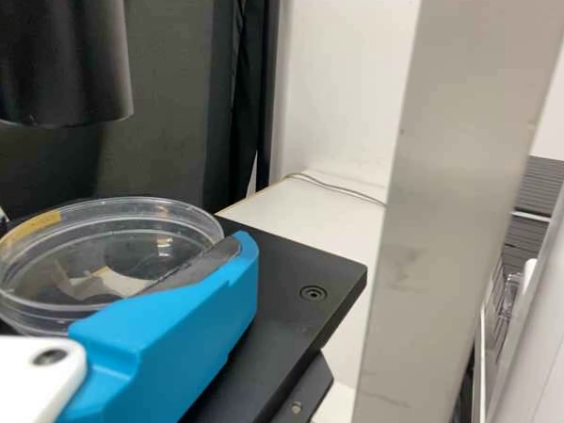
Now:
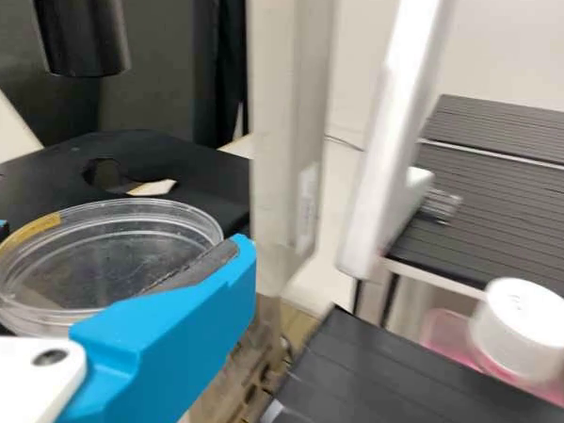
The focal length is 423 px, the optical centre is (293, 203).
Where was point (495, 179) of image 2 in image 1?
out of view
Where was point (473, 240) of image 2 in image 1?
out of view
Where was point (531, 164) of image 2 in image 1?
out of view
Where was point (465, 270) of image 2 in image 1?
out of view
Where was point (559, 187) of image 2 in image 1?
out of view
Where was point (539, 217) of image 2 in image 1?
out of view
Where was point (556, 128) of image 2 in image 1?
out of view
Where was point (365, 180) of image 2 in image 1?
out of view
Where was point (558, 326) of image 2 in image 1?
out of view
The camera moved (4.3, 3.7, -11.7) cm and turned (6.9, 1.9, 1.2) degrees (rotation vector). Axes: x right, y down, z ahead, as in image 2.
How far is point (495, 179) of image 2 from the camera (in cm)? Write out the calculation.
Same point in image 1: out of view, so can't triangulate
Depth ≈ 41.9 cm
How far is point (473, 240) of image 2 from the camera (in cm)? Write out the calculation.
Same point in image 1: out of view, so can't triangulate
Depth ≈ 31.4 cm
